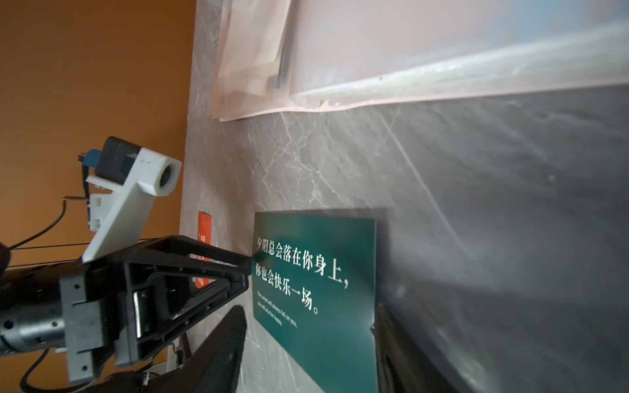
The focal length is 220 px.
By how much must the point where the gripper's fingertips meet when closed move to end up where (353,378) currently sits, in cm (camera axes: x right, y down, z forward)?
(2.3, 3.9, 1.7)

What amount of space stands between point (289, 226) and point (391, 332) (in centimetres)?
10.0

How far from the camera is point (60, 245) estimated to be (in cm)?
49.6

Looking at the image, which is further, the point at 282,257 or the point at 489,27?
the point at 282,257

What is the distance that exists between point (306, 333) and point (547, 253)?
0.127m

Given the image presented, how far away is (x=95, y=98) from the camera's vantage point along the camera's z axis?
474 millimetres

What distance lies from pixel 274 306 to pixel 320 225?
0.084 meters

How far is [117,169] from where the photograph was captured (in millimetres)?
165

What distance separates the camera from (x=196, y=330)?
1.302 feet

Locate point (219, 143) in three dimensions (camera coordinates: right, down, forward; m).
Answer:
(-0.129, -0.066, 0.322)

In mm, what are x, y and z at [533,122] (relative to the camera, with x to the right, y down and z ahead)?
(68, -20, 66)

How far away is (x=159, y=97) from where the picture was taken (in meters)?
0.530

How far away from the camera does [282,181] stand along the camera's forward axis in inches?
7.04

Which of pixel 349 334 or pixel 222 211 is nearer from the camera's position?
pixel 349 334

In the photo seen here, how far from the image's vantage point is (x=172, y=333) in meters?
0.155

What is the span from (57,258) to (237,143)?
0.570 metres

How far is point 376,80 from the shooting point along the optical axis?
0.087 metres

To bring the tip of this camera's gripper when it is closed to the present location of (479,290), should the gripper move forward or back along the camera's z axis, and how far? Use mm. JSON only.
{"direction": "back", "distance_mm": 20}

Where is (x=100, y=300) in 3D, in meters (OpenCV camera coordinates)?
(-0.125, 0.061, 0.133)

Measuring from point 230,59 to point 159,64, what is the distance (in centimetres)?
42.7

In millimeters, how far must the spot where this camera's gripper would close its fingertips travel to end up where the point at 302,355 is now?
72

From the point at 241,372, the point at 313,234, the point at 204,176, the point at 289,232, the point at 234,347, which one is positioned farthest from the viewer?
the point at 204,176

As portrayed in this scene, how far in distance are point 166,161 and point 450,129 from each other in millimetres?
190

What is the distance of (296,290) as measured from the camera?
0.153 meters

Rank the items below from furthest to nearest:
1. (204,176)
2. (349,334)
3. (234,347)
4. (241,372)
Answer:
(204,176) → (241,372) → (349,334) → (234,347)

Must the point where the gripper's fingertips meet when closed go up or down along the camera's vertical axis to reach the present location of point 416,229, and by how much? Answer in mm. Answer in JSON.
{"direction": "up", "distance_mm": 36}

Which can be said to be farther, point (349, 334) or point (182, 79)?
point (182, 79)
